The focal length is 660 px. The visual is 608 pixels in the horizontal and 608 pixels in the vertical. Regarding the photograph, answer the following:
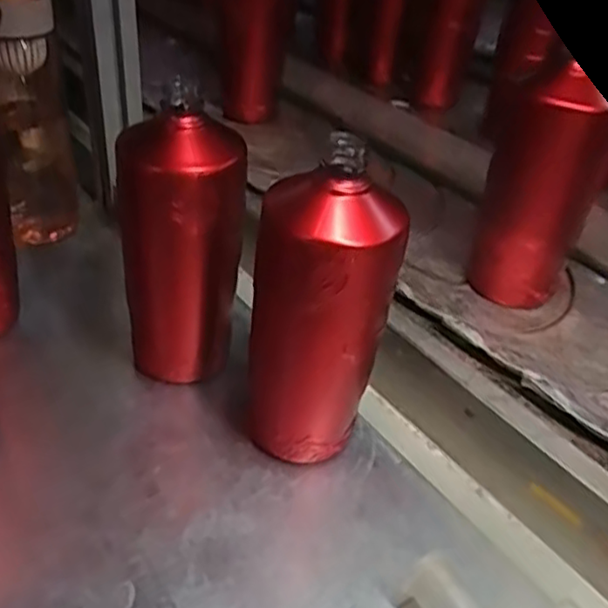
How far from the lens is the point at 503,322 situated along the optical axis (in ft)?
1.863

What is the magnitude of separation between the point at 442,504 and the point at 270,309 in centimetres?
18.0

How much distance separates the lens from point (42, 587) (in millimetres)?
367

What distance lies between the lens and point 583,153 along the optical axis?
0.516 m

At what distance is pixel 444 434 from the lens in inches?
20.20

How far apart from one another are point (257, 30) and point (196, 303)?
0.496 meters

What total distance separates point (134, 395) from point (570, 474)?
0.305 metres

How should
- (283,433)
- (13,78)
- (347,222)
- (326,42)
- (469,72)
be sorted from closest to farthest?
(347,222) < (283,433) < (13,78) < (469,72) < (326,42)

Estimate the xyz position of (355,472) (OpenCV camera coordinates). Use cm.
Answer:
(3.5, 11.6, 46.4)

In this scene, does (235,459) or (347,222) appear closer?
(347,222)

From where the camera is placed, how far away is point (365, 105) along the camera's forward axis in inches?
36.83

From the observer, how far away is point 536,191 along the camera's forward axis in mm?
536

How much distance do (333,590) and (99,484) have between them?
160 mm

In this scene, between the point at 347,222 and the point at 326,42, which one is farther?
the point at 326,42

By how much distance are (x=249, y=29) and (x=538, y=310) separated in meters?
0.501

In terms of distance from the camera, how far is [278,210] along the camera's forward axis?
1.223 feet

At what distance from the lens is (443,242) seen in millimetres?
678

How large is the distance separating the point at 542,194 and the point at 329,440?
0.855 feet

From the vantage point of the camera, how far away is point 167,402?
0.487 m

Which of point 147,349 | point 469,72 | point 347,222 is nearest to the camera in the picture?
point 347,222

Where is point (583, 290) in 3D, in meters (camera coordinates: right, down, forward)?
(0.252, -0.013, 0.611)

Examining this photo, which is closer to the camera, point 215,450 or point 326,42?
point 215,450

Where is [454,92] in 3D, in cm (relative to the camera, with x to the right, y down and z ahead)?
(22.6, -32.0, 100.2)
